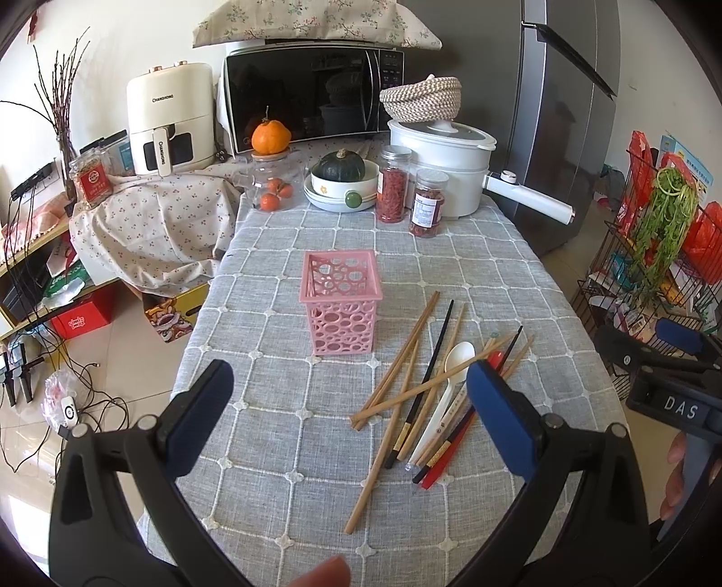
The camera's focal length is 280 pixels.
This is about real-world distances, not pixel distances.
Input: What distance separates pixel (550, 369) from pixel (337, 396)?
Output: approx. 27.9 centimetres
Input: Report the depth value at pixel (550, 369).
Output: approx. 28.2 centimetres
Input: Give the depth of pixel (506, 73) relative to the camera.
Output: approx. 45.6 centimetres
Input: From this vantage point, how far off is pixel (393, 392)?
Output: approx. 28.2 centimetres
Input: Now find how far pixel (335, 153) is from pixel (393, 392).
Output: approx. 47.5 centimetres
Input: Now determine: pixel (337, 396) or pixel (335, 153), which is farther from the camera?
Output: pixel (335, 153)
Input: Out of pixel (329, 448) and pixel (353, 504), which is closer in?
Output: pixel (353, 504)
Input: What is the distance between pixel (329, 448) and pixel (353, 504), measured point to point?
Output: approx. 6.3 centimetres
